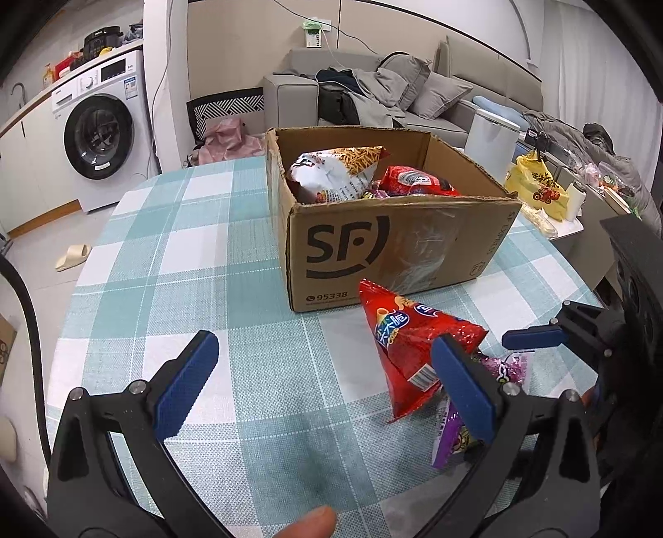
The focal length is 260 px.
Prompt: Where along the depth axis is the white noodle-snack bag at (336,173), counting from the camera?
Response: The depth of the white noodle-snack bag at (336,173) is 7.8 in.

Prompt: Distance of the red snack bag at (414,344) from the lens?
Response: The distance between the lens and the red snack bag at (414,344) is 5.4 in.

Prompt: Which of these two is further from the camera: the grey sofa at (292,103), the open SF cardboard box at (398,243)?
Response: Comparing how far the grey sofa at (292,103) and the open SF cardboard box at (398,243) are from the camera, the farther is the grey sofa.

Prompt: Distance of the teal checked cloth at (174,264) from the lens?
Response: The camera is separated from the teal checked cloth at (174,264) by 9.6 in.

